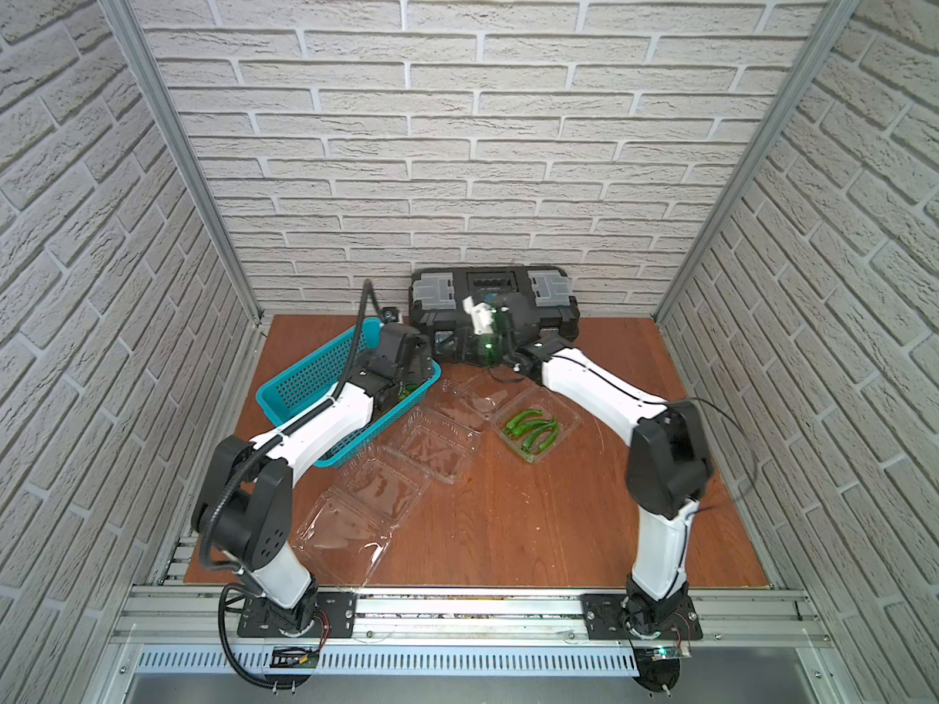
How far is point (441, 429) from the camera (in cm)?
97.3
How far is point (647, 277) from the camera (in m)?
1.172
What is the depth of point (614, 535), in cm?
85.4
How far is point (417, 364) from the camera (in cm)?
81.9
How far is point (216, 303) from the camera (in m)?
1.064
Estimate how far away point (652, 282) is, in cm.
118.5
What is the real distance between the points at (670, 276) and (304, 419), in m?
1.076
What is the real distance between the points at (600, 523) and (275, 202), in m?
1.017
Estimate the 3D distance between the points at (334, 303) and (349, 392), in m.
0.690
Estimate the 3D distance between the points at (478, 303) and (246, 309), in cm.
74.3
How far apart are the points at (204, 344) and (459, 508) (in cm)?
70.5
